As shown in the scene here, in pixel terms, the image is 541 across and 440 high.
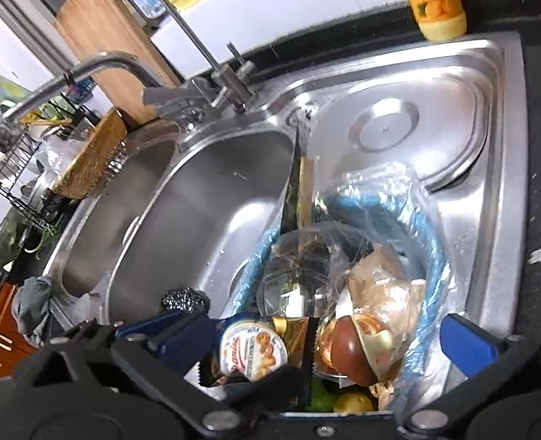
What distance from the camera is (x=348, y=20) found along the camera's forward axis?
41.5 centimetres

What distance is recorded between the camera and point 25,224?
1.116 metres

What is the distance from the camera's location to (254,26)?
508 mm

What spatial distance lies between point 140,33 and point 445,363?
2.388 feet

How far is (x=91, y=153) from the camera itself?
29.83 inches

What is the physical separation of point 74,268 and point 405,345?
2.531 feet

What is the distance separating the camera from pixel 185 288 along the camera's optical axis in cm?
60.7

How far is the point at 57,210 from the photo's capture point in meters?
0.932

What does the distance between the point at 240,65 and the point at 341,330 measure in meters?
0.436

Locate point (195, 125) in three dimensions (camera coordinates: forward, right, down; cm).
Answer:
(59.5, -13.3, -16.4)

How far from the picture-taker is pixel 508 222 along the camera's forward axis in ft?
0.596

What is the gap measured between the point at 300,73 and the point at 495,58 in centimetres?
26.5

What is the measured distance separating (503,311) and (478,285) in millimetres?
30

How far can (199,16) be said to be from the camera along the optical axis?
535mm

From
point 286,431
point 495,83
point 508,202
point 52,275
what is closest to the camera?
point 286,431

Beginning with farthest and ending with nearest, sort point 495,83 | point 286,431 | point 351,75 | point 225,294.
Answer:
point 225,294, point 351,75, point 495,83, point 286,431

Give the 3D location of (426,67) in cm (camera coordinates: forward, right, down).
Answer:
(33.6, 16.5, -17.0)

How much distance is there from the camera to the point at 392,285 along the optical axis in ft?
0.817

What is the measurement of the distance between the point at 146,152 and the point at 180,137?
0.214 metres

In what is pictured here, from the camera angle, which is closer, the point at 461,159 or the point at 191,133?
the point at 461,159

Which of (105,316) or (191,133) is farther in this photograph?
(191,133)

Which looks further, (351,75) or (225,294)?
(225,294)

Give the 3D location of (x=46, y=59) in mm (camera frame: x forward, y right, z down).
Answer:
(1100, -917, -628)
